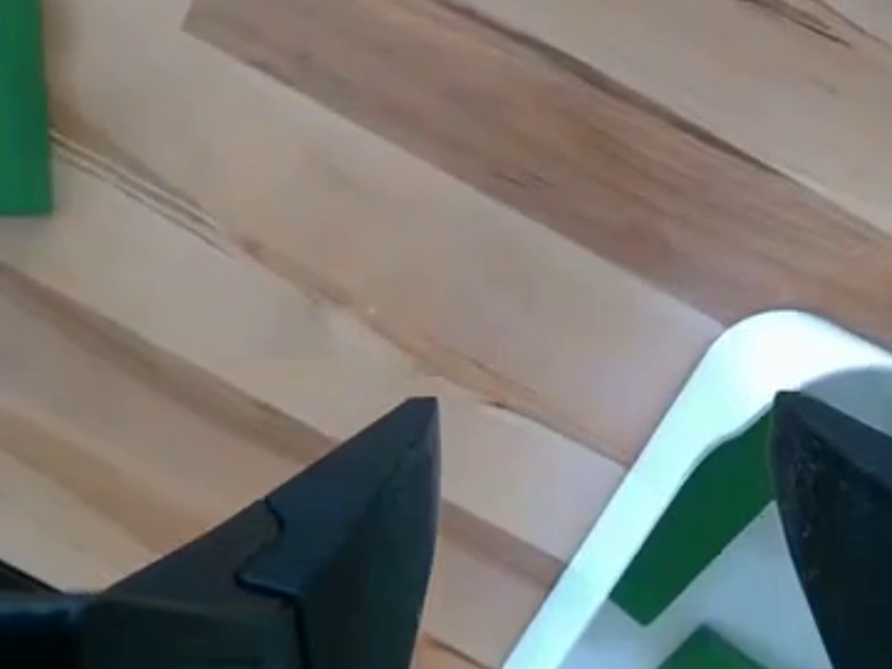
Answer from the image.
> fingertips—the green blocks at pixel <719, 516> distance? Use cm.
Close to 12.3 cm.
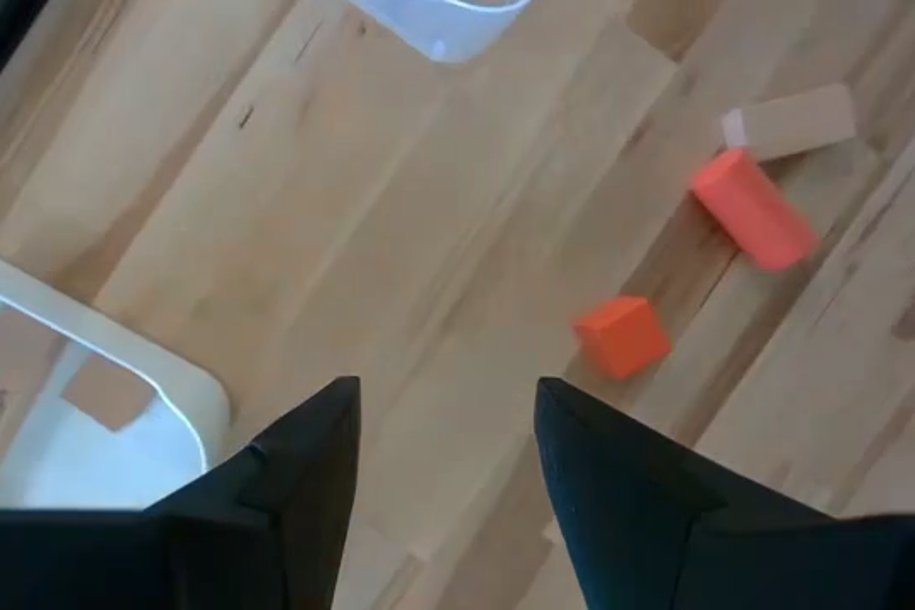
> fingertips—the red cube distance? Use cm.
Close to 18.4 cm.
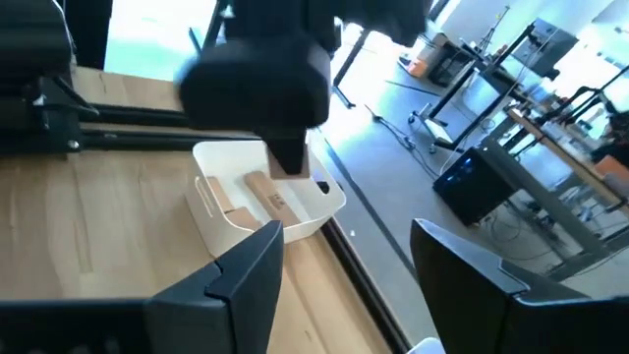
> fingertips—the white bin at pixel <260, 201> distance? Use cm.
Close to 40.6 cm.
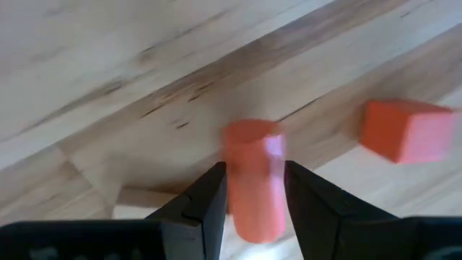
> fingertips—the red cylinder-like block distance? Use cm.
Close to 1.3 cm.
